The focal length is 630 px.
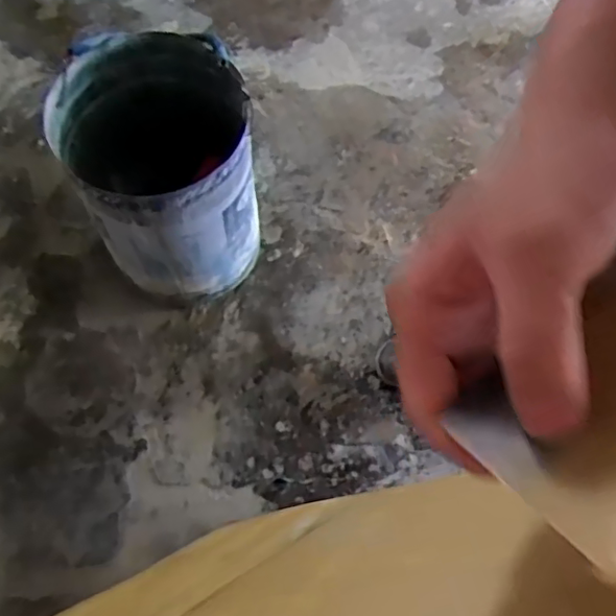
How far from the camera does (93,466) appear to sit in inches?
36.84

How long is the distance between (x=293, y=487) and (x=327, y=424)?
113mm

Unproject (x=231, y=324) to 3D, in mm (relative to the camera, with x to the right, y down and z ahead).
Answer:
(-129, 27, 1053)

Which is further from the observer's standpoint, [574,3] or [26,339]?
[26,339]

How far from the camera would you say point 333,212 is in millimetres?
1128

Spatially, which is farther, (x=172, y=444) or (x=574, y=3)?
(x=172, y=444)

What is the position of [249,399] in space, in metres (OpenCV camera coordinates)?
(-0.095, 0.148, 1.015)

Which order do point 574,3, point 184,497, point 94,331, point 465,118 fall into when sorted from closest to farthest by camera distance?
point 574,3 < point 184,497 < point 94,331 < point 465,118

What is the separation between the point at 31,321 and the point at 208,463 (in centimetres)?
37.0

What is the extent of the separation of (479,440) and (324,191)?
0.956 metres

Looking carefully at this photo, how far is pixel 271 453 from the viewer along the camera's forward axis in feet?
3.229

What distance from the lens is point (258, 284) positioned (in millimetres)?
1068

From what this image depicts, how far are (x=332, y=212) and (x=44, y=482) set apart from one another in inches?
25.23

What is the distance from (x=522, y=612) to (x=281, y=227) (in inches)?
36.35

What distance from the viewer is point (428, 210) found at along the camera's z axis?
1173 mm

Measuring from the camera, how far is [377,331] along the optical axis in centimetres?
106.9

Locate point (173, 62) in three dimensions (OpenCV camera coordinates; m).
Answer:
(-0.184, -0.338, 0.864)

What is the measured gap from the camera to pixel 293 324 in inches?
41.65

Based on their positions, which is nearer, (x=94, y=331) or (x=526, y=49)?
(x=94, y=331)

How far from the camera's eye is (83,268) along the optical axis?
3.367ft

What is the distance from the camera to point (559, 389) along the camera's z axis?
193mm

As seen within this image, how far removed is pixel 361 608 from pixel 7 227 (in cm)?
103.5

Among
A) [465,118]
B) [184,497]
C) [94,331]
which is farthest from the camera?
[465,118]
